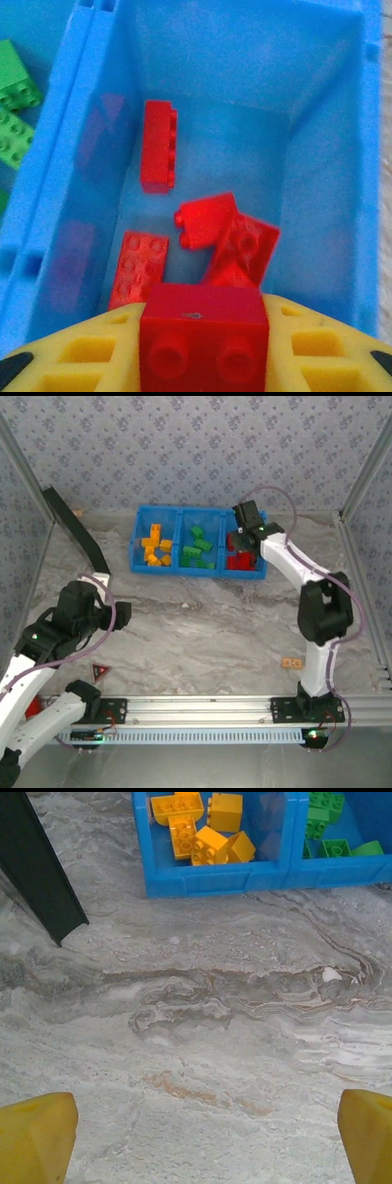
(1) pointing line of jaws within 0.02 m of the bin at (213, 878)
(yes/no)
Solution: no
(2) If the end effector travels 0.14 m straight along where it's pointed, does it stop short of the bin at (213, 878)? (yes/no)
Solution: yes
